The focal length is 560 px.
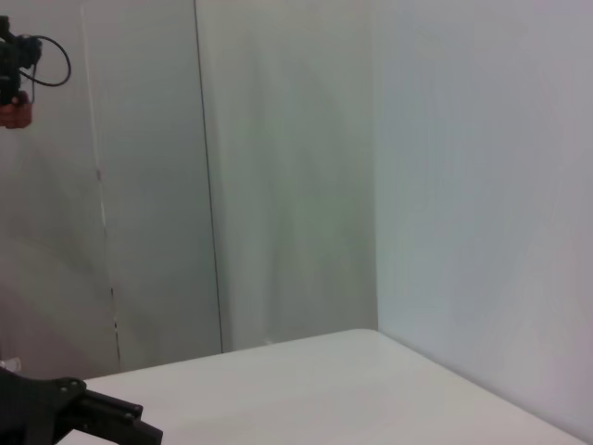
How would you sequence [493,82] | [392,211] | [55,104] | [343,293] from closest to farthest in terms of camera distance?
[493,82] < [392,211] < [343,293] < [55,104]

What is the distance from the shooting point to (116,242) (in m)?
1.95

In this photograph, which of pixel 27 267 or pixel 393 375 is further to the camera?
pixel 27 267

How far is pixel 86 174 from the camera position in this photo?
1.89 meters

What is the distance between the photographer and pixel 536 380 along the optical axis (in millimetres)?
621

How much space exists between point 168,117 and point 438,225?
1.35 meters

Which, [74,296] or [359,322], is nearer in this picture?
[359,322]

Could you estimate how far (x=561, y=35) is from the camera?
538mm

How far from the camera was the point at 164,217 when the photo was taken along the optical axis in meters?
1.96

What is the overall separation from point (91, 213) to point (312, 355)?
1341 mm

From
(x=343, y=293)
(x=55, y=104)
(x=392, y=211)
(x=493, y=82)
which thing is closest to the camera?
(x=493, y=82)

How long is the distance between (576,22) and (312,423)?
48.1cm

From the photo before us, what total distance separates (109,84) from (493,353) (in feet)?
5.10

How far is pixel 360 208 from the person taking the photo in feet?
3.33

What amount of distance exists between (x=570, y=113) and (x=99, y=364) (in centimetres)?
188.3

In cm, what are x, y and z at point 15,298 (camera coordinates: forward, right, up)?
(192.5, -97.6, -25.5)

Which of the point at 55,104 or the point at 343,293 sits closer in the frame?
the point at 343,293

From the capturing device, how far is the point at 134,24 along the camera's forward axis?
178.7 cm

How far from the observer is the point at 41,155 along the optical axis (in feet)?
6.08

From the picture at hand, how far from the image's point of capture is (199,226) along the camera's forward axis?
1.99 metres

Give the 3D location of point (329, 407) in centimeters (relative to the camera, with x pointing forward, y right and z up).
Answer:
(65.8, 3.1, -21.4)

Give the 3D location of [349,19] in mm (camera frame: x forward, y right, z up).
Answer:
(957, 80, 347)

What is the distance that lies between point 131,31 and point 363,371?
1.45 m
